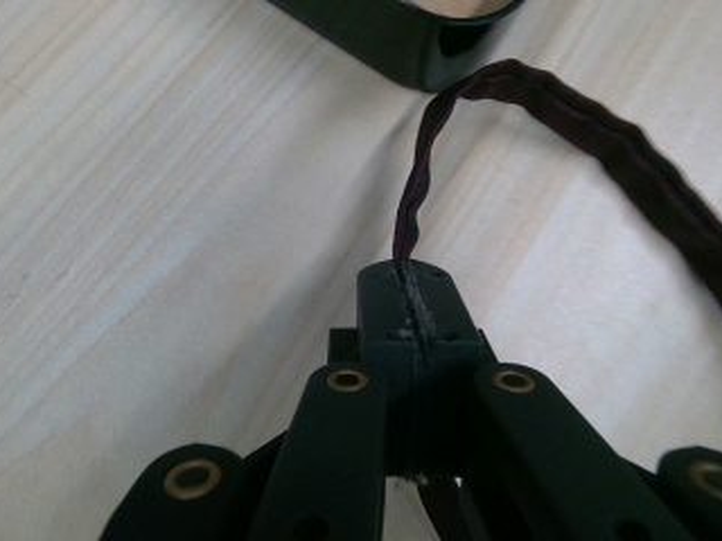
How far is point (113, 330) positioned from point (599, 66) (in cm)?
14.8

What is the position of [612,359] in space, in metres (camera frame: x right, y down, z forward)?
(0.065, 0.023, 0.126)

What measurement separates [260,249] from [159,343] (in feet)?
0.110

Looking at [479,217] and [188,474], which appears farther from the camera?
[479,217]

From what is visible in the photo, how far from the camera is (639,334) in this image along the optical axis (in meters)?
0.128

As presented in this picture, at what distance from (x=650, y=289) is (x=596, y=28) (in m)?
0.076

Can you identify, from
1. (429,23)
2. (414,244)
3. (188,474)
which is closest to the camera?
(188,474)

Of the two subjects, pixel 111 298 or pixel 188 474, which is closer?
pixel 188 474

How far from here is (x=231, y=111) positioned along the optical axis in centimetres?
12.8

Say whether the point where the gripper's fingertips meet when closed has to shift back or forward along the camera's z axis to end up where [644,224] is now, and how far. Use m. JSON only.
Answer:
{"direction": "forward", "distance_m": 0.019}

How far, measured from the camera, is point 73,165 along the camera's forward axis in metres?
0.123

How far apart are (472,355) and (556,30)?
0.109m

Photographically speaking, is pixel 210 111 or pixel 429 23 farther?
pixel 210 111

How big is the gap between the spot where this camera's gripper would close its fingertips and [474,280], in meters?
0.025

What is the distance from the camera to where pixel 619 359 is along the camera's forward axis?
0.127m

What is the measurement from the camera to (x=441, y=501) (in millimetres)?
93

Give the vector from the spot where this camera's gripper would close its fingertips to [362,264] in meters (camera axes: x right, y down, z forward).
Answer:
(-0.008, -0.009, 0.012)

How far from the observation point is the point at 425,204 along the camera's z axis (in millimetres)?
129

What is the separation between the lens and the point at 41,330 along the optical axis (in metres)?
0.117

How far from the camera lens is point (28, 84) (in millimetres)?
125

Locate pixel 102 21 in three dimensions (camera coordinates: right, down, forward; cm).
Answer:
(-6.9, -6.7, 13.0)

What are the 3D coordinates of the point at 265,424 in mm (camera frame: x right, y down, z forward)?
(-23, 37, 117)

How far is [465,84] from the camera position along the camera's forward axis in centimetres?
13.0

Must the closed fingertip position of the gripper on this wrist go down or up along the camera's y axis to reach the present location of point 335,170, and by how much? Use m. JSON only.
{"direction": "up", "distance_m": 0.034}

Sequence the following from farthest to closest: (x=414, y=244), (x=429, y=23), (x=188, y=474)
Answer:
(x=414, y=244) > (x=429, y=23) > (x=188, y=474)

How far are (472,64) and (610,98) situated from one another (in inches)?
1.73
